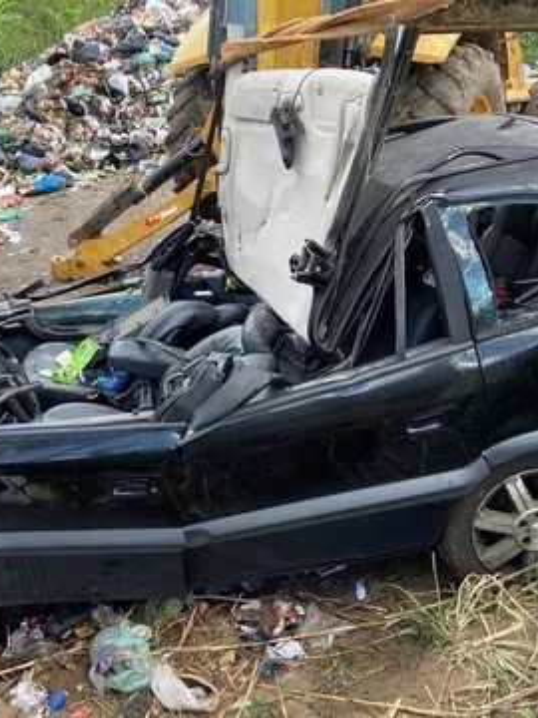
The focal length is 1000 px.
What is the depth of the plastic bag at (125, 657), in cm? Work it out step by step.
Edges: (124, 621), (124, 693)
True size ≈ 23.2 cm
Size in pixels = 693 - 621 = 72 px
Distance = focal length × true size / size in pixels = 1000 × 23.2 / 72 = 322.2 cm
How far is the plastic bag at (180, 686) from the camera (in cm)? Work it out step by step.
Edges: (150, 677), (216, 708)
True size ≈ 22.5 cm
Size in pixels = √((216 - 150)² + (708 - 677)²) = 73 px
Distance = focal length × true size / size in pixels = 1000 × 22.5 / 73 = 308.2 cm
